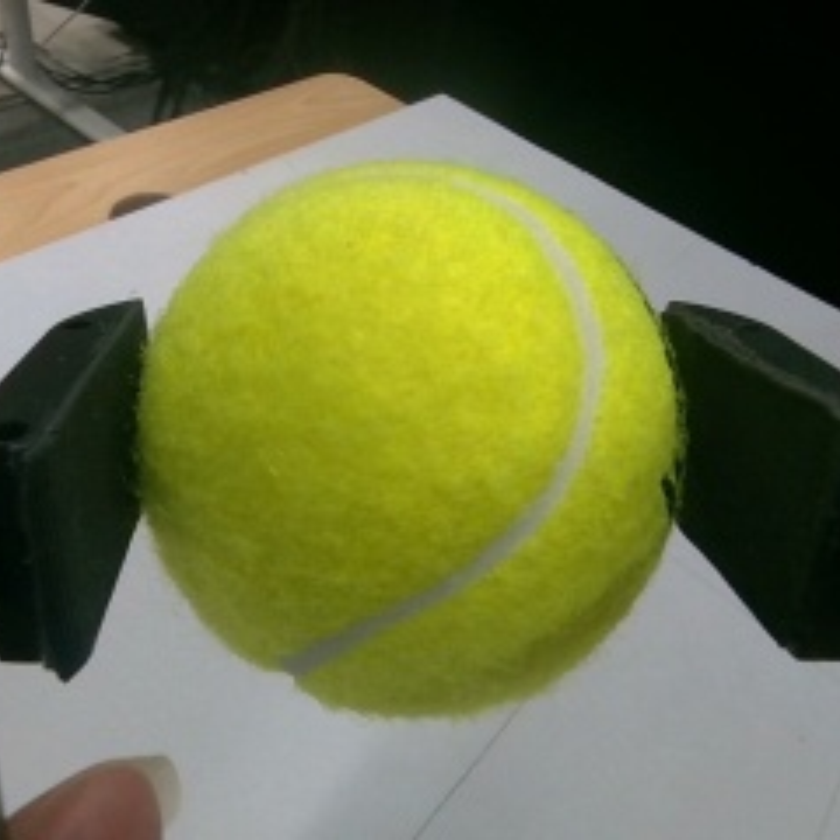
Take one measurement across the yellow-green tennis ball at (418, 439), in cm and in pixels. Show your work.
True size ≈ 6.5 cm
Edge pixels: (141, 439), (677, 439)
Size in pixels = 677 − 141 = 536 px
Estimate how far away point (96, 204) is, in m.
0.441
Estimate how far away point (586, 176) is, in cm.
50.9
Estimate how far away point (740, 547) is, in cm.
9.2
